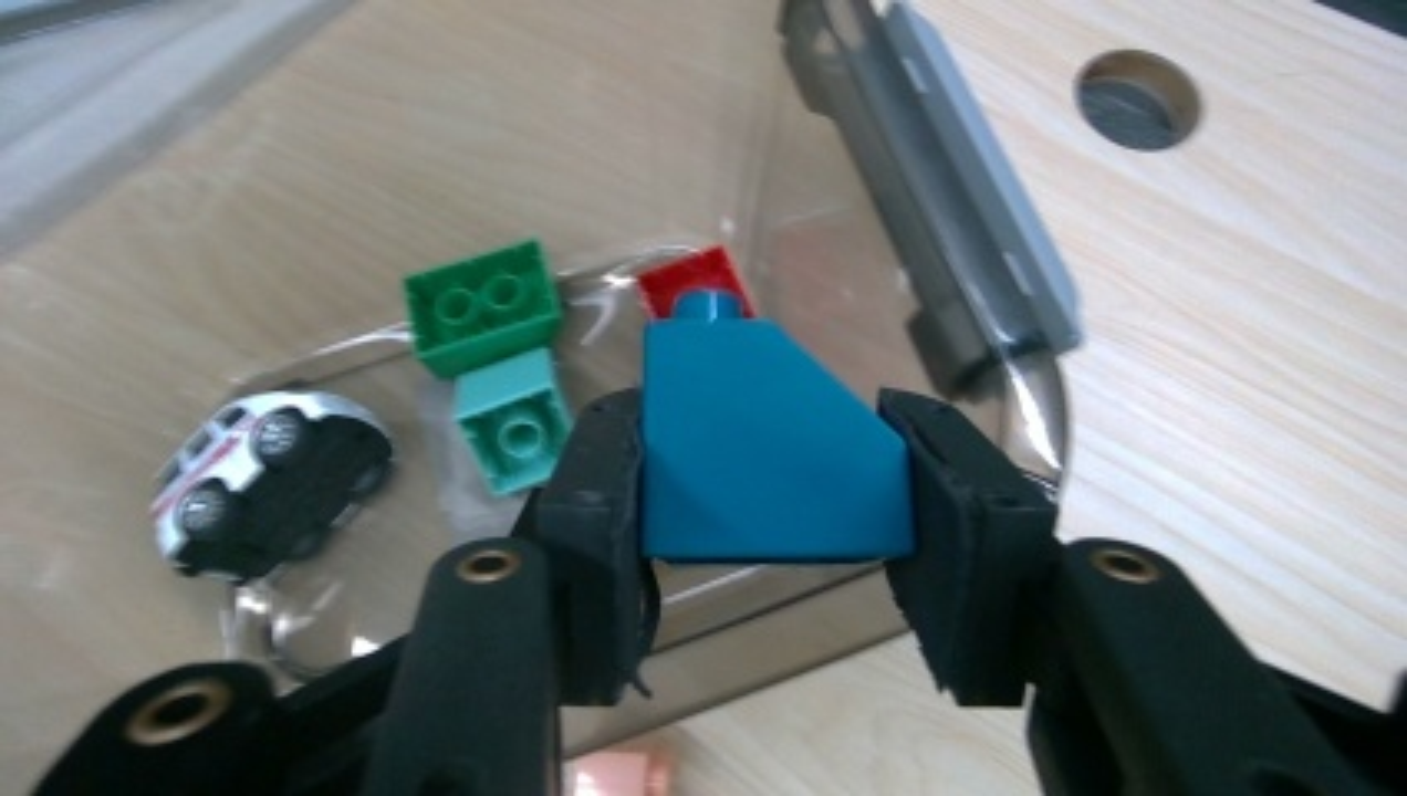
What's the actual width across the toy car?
~64 millimeters
